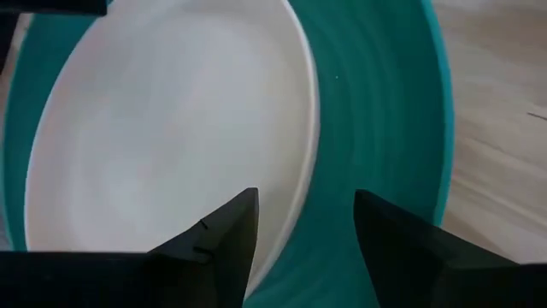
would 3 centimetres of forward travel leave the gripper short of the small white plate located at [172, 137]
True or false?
true

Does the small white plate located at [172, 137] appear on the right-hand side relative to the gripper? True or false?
false

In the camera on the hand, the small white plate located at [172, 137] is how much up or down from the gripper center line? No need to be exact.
up 1 centimetre

